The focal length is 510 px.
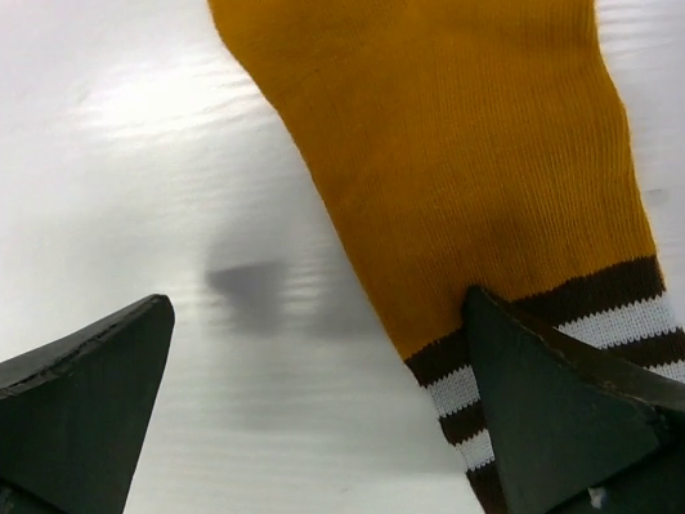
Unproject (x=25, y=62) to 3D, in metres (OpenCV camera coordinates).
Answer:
(-0.097, -0.060, 0.151)

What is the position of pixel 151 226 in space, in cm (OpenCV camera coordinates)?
(-6.1, -1.0, 16.1)

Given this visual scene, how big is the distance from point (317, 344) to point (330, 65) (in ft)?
0.28

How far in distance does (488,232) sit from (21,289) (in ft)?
0.53

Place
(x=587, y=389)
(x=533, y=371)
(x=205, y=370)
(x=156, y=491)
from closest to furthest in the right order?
(x=587, y=389) < (x=533, y=371) < (x=205, y=370) < (x=156, y=491)

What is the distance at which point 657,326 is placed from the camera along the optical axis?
0.13 m

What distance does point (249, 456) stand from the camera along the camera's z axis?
7.21 inches

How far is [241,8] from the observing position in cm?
12.9

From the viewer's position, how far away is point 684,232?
13.2cm

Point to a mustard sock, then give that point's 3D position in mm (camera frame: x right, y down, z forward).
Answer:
(461, 93), at (29, -40, 123)

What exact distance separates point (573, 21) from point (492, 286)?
0.217ft

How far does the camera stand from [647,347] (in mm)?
128

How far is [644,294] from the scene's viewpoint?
126 mm

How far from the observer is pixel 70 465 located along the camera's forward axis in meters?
0.09

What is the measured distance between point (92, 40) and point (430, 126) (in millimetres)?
102

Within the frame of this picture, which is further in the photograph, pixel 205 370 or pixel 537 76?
pixel 205 370

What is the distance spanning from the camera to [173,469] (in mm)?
192

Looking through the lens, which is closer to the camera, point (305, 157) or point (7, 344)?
point (305, 157)
